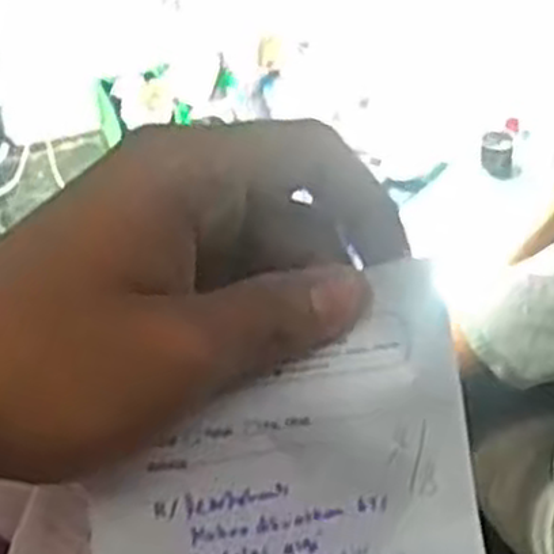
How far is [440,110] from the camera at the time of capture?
1503 millimetres

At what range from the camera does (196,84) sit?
1488 millimetres

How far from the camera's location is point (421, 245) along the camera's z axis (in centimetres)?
140.6

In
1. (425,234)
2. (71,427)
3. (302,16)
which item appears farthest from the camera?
(302,16)

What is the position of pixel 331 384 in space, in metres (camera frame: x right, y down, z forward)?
(0.015, 0.030, 0.282)

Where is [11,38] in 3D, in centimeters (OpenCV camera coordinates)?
(-36.9, -33.4, 144.1)

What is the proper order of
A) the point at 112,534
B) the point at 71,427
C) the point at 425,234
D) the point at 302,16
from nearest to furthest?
the point at 71,427 → the point at 112,534 → the point at 425,234 → the point at 302,16

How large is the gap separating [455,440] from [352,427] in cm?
3.0

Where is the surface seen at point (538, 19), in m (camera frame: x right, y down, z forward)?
(0.429, -0.423, 1.618)

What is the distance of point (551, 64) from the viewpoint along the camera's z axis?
155.5cm

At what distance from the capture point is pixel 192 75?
4.895 feet

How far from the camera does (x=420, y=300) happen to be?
0.922 ft

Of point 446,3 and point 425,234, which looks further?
point 446,3

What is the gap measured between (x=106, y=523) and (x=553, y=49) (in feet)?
4.75

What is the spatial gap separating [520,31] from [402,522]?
4.698 feet

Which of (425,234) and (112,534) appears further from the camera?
(425,234)

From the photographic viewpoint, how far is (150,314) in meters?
0.24

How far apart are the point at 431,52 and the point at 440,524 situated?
1.34 m

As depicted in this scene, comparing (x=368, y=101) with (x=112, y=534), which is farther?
(x=368, y=101)

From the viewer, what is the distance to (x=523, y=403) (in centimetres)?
126.9

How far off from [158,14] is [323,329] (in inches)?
50.19

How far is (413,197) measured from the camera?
56.06 inches

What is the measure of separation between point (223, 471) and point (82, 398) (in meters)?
0.06
